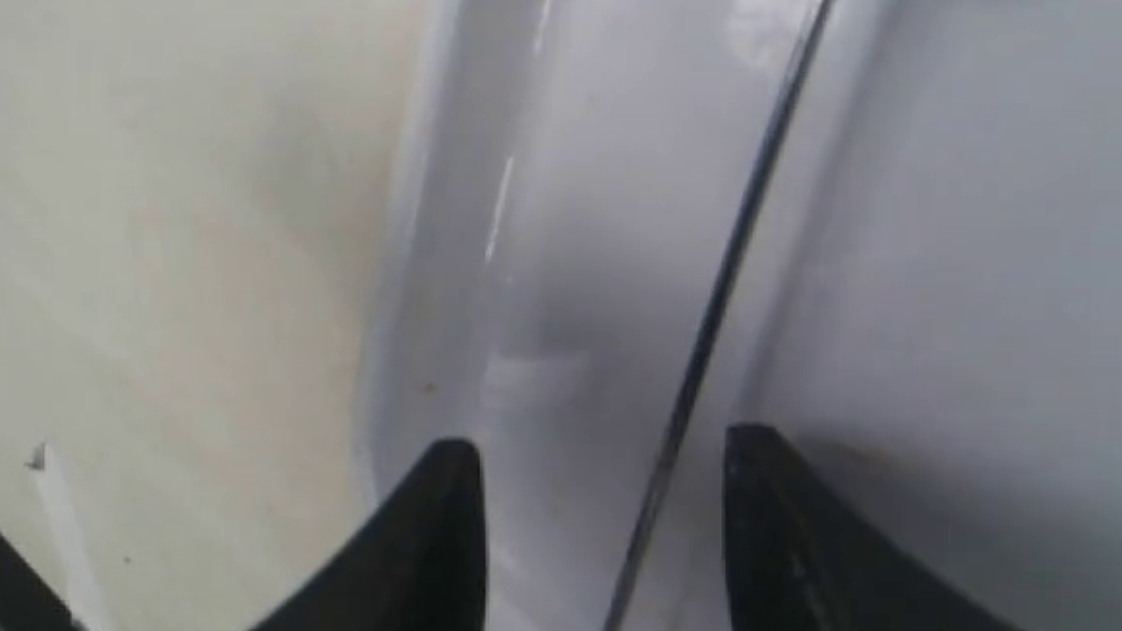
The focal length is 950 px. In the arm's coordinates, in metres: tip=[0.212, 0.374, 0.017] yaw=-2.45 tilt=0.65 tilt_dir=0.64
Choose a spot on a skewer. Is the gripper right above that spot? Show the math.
Skewer: pixel (714, 308)
Where the gripper would land: (703, 440)
Offset right in the picture ≈ 0.001 m
Offset up in the picture ≈ 0.020 m
Picture right, in the arm's axes = (cos(yaw), sin(yaw)) = (cos(-2.45), sin(-2.45)) = (-0.770, -0.638)
Picture up, in the arm's axes = (-sin(yaw), cos(yaw)) = (0.638, -0.770)
Move = offset right × picture right + offset up × picture up = 0.001 × (-0.770, -0.638) + 0.020 × (0.638, -0.770) = (0.012, -0.016) m
New position = tip + move = (0.212, 0.374) + (0.012, -0.016) = (0.224, 0.358) m
Distance to move = √(0.012² + (-0.016)²) = 0.02000 m
Lined up (within 0.02 m)? 0.02000 ≥ 0.02, so no
